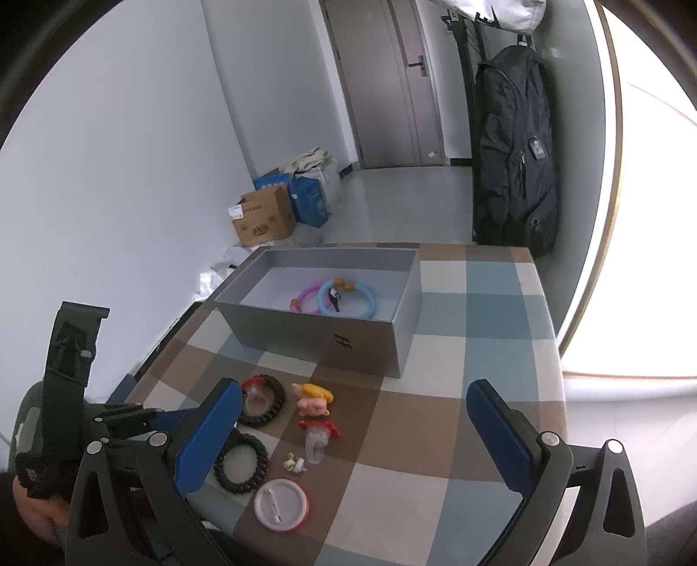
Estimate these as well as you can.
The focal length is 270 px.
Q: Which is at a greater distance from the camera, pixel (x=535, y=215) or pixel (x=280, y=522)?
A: Between pixel (x=535, y=215) and pixel (x=280, y=522), the greater distance from the camera belongs to pixel (x=535, y=215).
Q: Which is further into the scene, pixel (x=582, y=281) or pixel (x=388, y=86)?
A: Between pixel (x=582, y=281) and pixel (x=388, y=86), the more distant from the lens is pixel (x=388, y=86).
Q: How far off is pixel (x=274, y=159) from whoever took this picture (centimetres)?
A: Judging by eye, pixel (x=274, y=159) is 145.0cm from the camera.
